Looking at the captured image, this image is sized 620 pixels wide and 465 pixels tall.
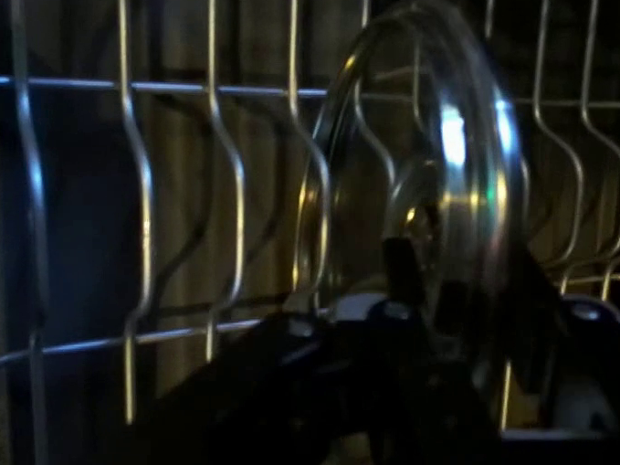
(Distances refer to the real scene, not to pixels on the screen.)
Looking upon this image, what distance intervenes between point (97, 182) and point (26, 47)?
0.05 m

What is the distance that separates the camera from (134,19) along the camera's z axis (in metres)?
0.24

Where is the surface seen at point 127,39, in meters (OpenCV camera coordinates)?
(-0.061, -0.064, 0.224)

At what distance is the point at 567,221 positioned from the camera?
1.099ft

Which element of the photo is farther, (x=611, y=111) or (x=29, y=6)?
(x=611, y=111)

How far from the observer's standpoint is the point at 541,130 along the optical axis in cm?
31.3

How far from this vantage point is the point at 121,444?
0.308ft

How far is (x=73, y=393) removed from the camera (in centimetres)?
24.9

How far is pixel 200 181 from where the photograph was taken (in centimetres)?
26.0

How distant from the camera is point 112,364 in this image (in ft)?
0.83

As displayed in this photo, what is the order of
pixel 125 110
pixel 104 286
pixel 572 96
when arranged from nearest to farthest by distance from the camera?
pixel 125 110 < pixel 104 286 < pixel 572 96

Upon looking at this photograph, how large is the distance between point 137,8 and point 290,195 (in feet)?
0.30

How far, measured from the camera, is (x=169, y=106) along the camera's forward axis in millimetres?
249

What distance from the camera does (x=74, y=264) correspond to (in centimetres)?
24.3

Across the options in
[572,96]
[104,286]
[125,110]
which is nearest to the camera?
[125,110]

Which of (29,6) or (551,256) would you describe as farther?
(551,256)

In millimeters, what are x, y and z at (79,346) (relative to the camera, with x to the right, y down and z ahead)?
(-81, 40, 242)

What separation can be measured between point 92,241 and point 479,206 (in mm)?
148

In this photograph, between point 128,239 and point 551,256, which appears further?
point 551,256

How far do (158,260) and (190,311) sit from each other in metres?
0.03

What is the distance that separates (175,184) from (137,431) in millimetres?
169

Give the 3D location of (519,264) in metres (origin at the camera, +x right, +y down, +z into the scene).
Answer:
(0.049, 0.007, 0.156)

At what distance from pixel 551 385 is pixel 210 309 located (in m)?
0.16
